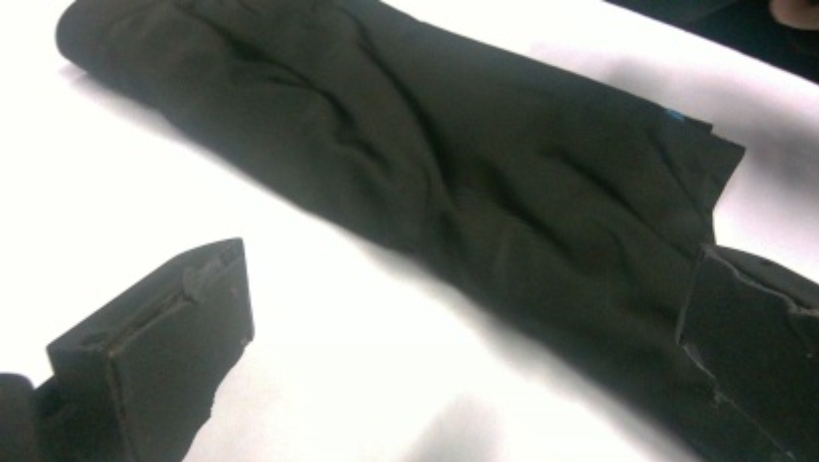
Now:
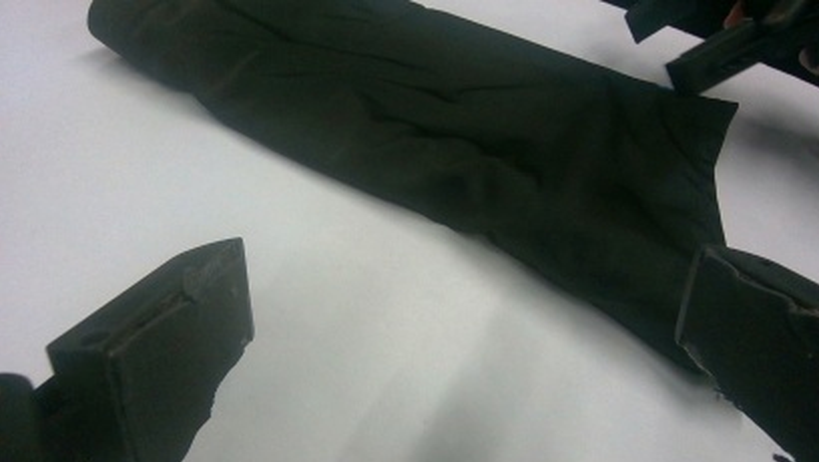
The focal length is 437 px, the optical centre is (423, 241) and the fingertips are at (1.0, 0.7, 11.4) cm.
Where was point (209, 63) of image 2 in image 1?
[179, 77]
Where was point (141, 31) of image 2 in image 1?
[107, 45]
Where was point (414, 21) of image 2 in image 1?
[398, 33]
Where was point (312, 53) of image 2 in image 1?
[288, 66]
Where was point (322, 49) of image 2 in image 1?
[299, 62]
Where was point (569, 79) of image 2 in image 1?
[560, 101]
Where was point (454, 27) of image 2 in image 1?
[439, 40]
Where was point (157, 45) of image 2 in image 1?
[124, 60]
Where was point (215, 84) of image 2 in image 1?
[183, 99]
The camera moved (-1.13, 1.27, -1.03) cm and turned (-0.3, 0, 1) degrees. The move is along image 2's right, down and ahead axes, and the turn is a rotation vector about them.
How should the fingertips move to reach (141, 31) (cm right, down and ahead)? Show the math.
In image 1: (107, 45)
Lens distortion: small
Corrected for the turn = (107, 45) rotated by (0.3, 0, -1) degrees = (103, 48)
Shift in x = 103 - 141 = -38 px
Pixels from centre = 103 - 423 = -320 px
Depth = (focal length * move right - pixels from centre * move ahead) / shift = (437 * (-1.13) - (-320) * (-1.03)) / (-38) = (-493.81 - 329.6) / (-38) = -823.41 / (-38) = 21.7 cm
Right of the camera ≈ -14.2 cm
Down from the camera ≈ -10.6 cm
Offset = (right, down, depth) - fingertips = (-14.2, -10.6, 21.7) - (1.0, 0.7, 11.4) = (-15.2, -11.3, 10.3) cm
Would closing now pinch that exact spot? no
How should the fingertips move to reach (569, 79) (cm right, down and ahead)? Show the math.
In image 1: (560, 101)
Lens distortion: small, but there's too little parallax to triangulate reliably
Estimated depth ≈ 28.5 cm
Right of the camera = (x - centre x) * depth / focal length = (569 - 423) * 28.5 / 437 = 9.5 cm
Down from the camera = (y - centre y) * depth / focal length = (79 - 241) * 28.5 / 437 = -10.6 cm
Offset = (right, down, depth) - fingertips = (9.5, -10.6, 28.5) - (1.0, 0.7, 11.4) = (8.5, -11.3, 17.1) cm
Would closing now pinch that exact spot? no
